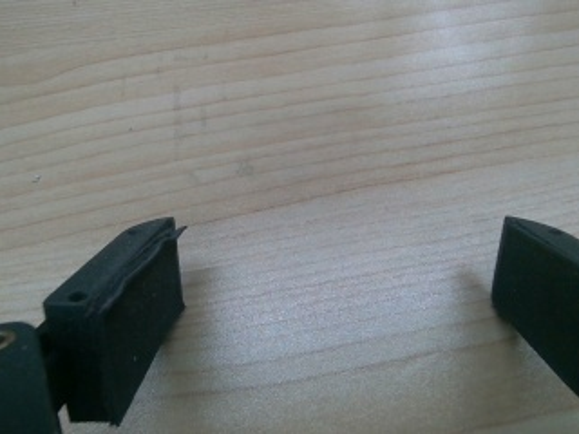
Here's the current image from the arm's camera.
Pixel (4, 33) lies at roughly 6 in from the camera.
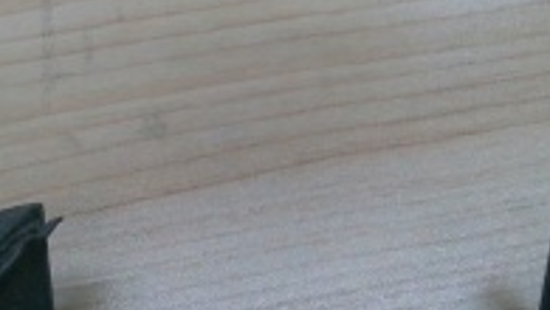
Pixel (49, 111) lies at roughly 5 in from the camera.
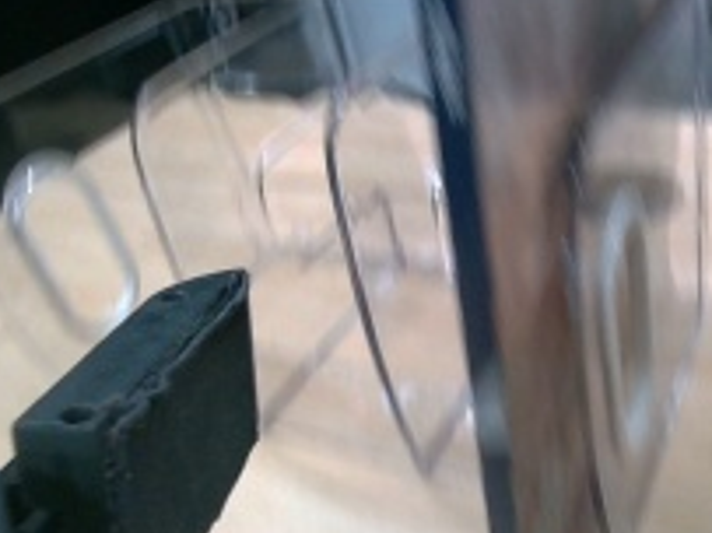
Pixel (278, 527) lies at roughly 11 in from the camera.
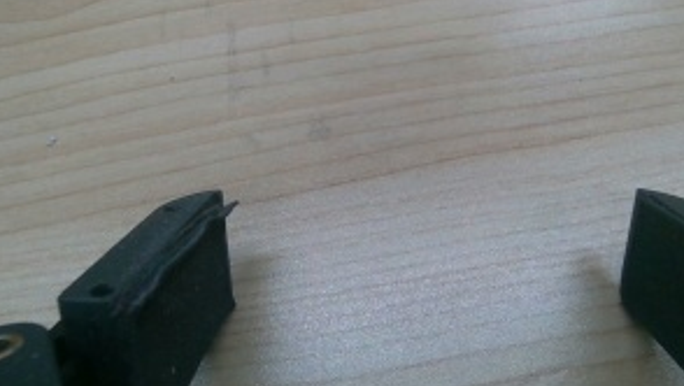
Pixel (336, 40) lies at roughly 5 in from the camera.
